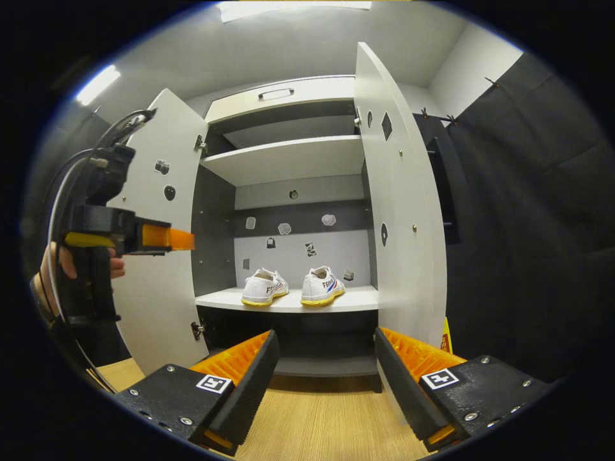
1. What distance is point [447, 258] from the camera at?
0.758 meters
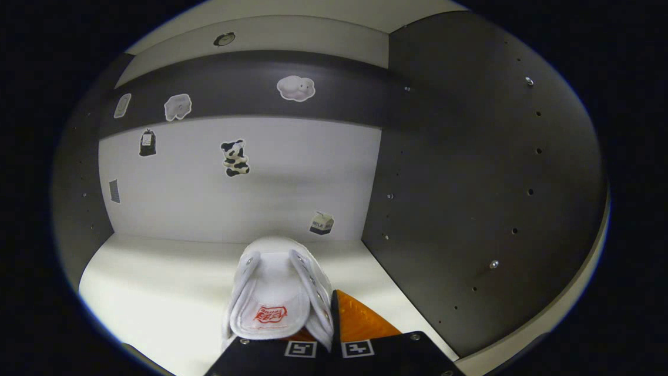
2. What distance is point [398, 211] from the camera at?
0.215 meters
